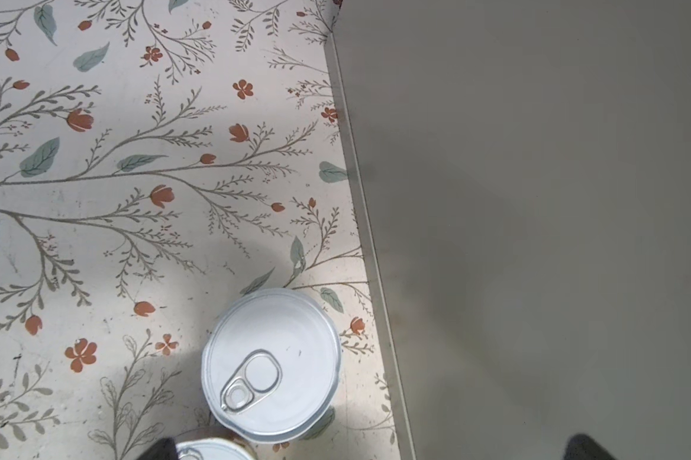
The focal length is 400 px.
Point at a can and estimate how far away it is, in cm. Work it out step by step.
Pixel: (274, 350)
Endpoints: (210, 334), (334, 396)
Span in the image = √((334 − 210)² + (396 − 334)²) = 139 px
Actual span ≈ 7.4 cm
Distance = focal length × actual span ÷ span in the image = 400 × 7.4 ÷ 139 = 21.3 cm
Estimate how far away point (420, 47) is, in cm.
22.7
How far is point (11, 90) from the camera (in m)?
0.270
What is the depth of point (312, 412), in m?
0.216
